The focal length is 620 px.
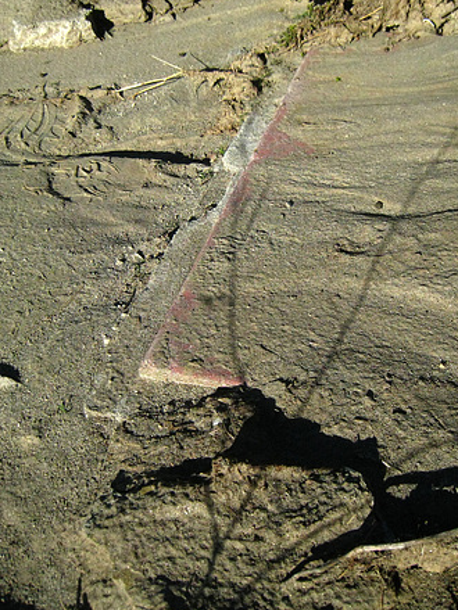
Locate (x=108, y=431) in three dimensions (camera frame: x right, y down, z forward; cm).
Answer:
(-44, 47, 237)

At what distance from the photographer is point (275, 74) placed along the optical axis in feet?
13.2

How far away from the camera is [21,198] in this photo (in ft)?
11.6

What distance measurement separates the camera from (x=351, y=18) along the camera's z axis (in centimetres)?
409

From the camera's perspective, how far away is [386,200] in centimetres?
276

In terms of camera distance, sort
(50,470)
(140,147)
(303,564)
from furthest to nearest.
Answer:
1. (140,147)
2. (50,470)
3. (303,564)

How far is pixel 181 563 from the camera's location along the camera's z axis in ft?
5.99

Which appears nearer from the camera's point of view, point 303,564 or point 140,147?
point 303,564

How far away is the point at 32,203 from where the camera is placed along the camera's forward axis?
138 inches

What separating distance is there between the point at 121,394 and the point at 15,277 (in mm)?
1034

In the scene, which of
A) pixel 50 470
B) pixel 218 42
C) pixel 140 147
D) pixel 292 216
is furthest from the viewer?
pixel 218 42

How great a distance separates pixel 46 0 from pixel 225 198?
334 centimetres

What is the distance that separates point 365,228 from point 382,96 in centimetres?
122

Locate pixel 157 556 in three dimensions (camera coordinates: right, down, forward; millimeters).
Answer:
(-203, 722, 1853)

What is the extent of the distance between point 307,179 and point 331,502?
5.55 ft

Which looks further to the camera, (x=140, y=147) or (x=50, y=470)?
(x=140, y=147)

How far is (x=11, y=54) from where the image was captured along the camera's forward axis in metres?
5.06

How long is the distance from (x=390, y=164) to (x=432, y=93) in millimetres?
720

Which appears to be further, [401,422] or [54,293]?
[54,293]

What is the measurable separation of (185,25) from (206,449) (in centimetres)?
394

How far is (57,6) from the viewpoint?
5.11 meters

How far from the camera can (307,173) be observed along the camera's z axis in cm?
304

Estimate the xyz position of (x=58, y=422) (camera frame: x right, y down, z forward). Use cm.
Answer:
(-66, 45, 248)
